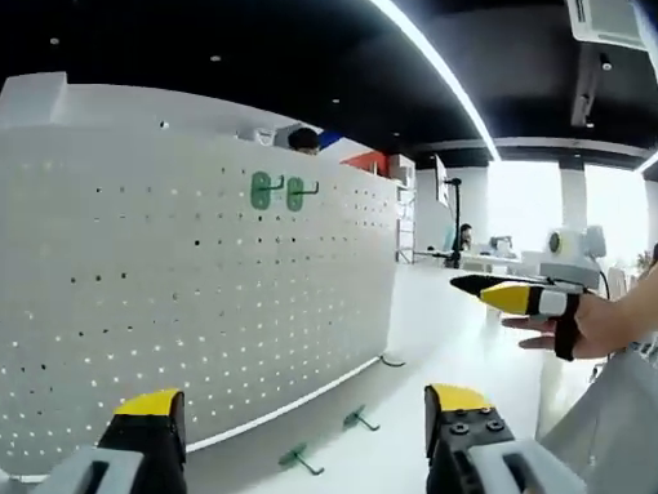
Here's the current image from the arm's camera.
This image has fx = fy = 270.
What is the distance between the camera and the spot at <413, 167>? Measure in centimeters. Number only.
503.1
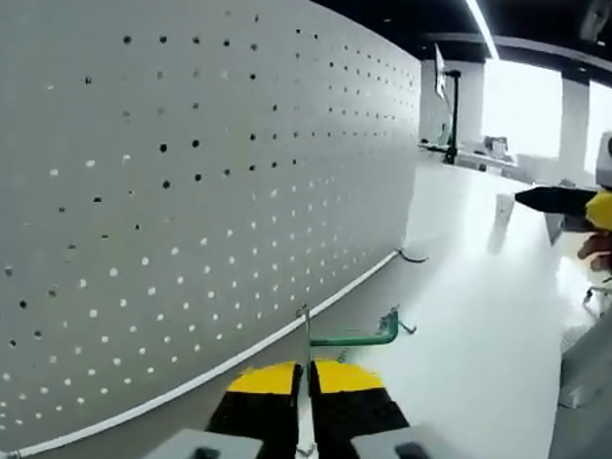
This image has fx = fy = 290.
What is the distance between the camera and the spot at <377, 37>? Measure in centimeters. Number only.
30.8
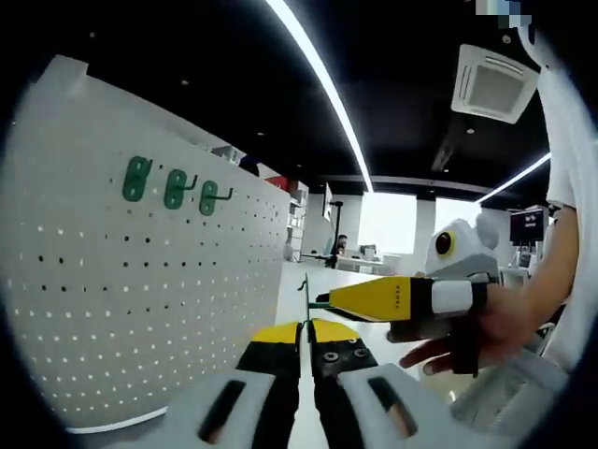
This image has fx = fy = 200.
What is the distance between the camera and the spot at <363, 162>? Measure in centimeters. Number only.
347.3
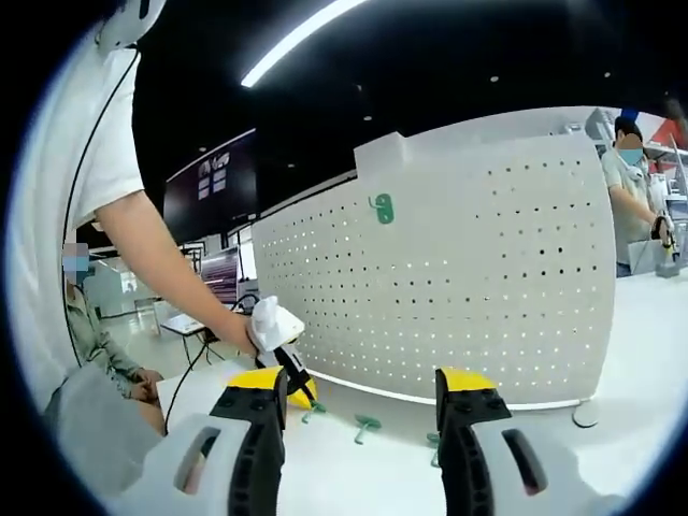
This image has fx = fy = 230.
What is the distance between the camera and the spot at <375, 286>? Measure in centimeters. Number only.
34.8
